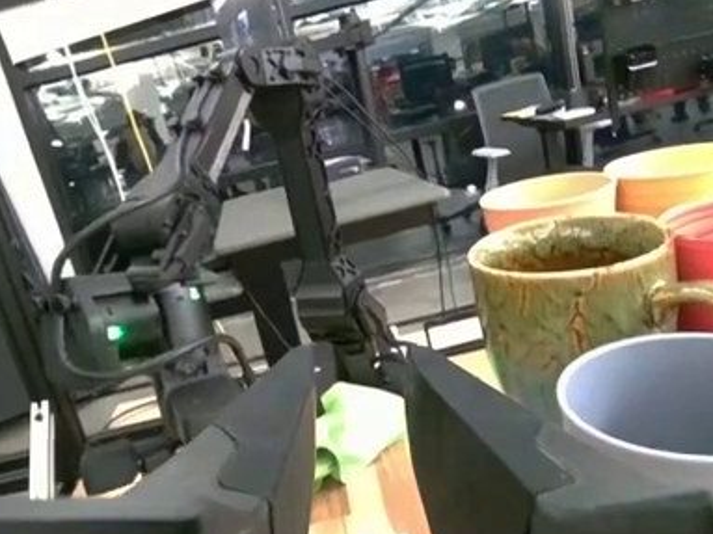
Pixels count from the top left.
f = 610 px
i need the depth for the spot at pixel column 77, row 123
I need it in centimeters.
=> The depth is 359.2 cm.
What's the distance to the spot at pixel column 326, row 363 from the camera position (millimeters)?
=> 728 mm from the camera.
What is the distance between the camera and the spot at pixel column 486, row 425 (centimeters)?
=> Estimated at 7.5 cm.
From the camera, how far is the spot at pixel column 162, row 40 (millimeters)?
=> The spot at pixel column 162, row 40 sits about 3501 mm away.
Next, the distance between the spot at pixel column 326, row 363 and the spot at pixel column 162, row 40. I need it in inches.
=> My estimate is 131.2 in.
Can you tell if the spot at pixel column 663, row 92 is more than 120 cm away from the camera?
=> Yes
